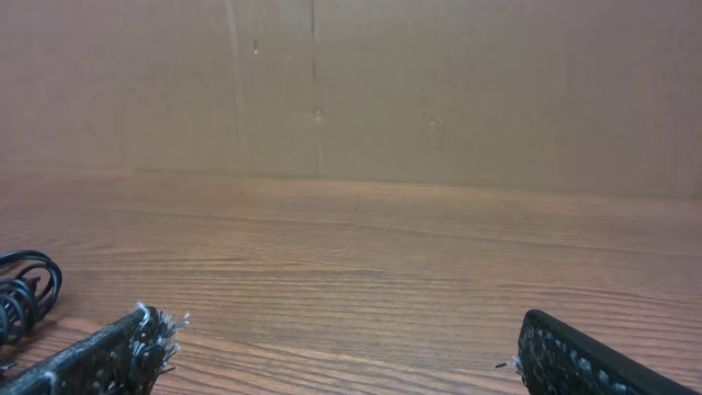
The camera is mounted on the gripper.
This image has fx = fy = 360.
Give me the range from the camera to point [582, 34].
1. 49 cm 2. 92 cm 3. 171 cm
Answer: 1
Give me the range from the camera to point [307, 94].
1. 97 cm 2. 159 cm 3. 59 cm
Answer: 3
Give me the range from the camera to point [426, 115].
1. 58 cm 2. 608 cm 3. 277 cm 4. 126 cm
Answer: 1
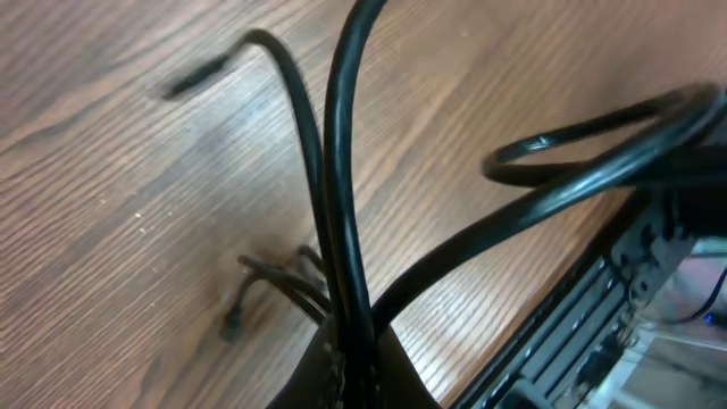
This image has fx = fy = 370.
Give me the range from the camera to point [576, 315].
1. 19 cm 2. 56 cm 3. 32 cm
Answer: 3
Give me the range from the camera to point [21, 151].
1. 11 cm 2. 5 cm 3. 23 cm
Answer: 3
Give me the range from the camera to point [317, 64].
1. 27 cm 2. 57 cm
Answer: 1
